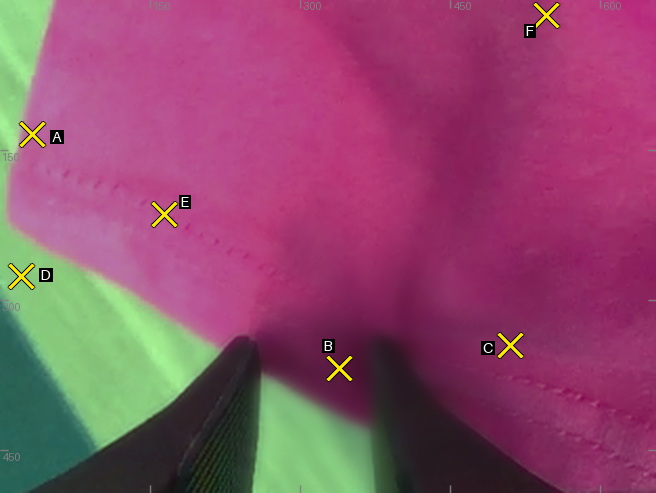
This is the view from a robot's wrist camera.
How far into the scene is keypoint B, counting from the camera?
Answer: 156 mm.
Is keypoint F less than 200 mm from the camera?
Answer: Yes.
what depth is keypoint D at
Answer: 175 mm.
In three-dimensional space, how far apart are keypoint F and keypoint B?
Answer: 74 mm.
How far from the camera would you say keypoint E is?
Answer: 151 mm.
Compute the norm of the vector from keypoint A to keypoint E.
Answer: 31 mm.
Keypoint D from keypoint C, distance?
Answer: 102 mm.
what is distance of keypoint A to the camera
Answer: 156 mm.
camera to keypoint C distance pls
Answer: 144 mm.
